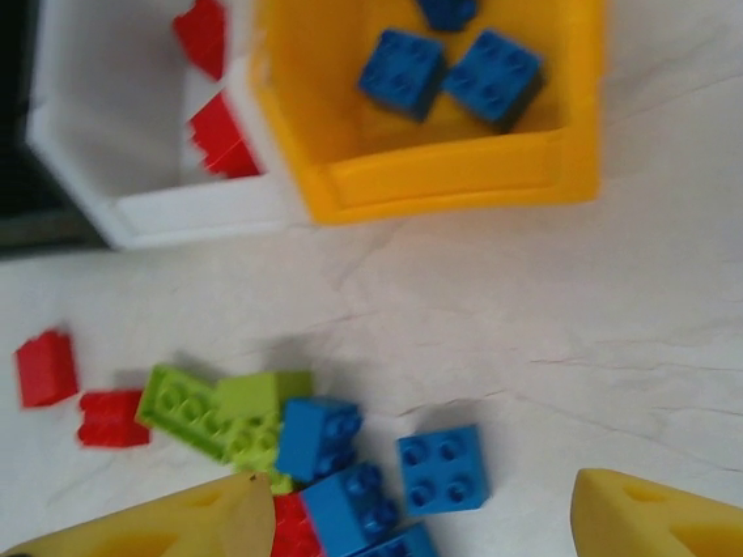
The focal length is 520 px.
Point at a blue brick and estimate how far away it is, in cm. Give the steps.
Location: (442, 471)
Edge pixels: (403, 478), (483, 465)
Size in the image = √((483 − 403)² + (478 − 465)²) = 81 px
Physical size ≈ 3.3 cm
Distance from the camera = focal length × physical size / size in the image = 520 × 3.3 / 81 = 21.2 cm
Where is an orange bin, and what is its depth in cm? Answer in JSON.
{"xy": [364, 164], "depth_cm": 20.4}
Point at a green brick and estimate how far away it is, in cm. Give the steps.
Location: (257, 394)
Edge pixels: (219, 400), (313, 387)
Size in the image = √((313 − 219)² + (400 − 387)²) = 95 px
Physical size ≈ 4.3 cm
Distance from the camera = focal length × physical size / size in the image = 520 × 4.3 / 95 = 23.5 cm
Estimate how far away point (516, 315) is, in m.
0.222
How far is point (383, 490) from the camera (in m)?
0.234
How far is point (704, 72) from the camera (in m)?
0.205
